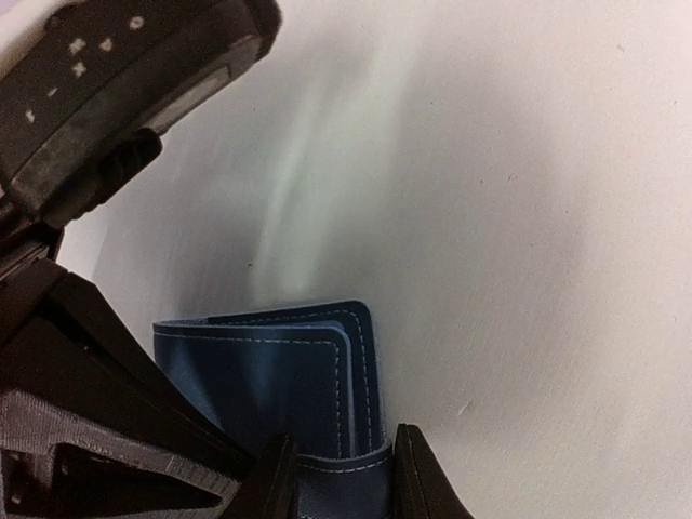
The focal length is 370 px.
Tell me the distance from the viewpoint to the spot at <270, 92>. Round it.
12 cm
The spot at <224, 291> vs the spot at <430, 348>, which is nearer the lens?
the spot at <430, 348>
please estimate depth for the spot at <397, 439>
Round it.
9 cm
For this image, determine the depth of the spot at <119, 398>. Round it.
7 cm
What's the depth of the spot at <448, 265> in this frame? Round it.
10 cm
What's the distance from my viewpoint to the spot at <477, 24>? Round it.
10 cm
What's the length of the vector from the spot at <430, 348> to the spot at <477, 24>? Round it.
10 cm
